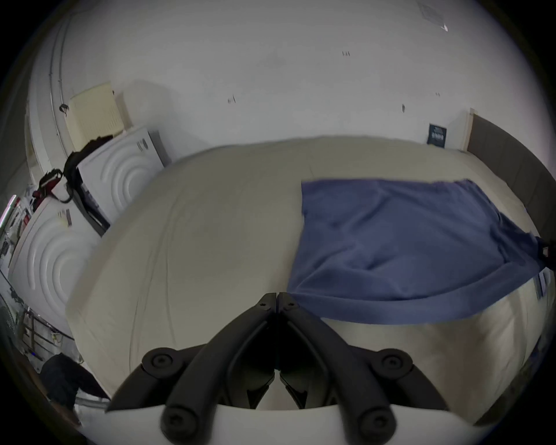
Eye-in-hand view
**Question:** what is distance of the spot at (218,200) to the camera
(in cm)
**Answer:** 42.4 cm

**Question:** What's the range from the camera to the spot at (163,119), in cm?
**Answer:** 76.4 cm

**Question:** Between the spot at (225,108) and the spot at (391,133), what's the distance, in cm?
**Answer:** 95.3 cm

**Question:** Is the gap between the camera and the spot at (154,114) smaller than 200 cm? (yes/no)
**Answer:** yes

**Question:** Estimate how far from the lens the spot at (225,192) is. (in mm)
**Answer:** 445 mm

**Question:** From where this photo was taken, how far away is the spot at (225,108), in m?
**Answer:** 0.738 m

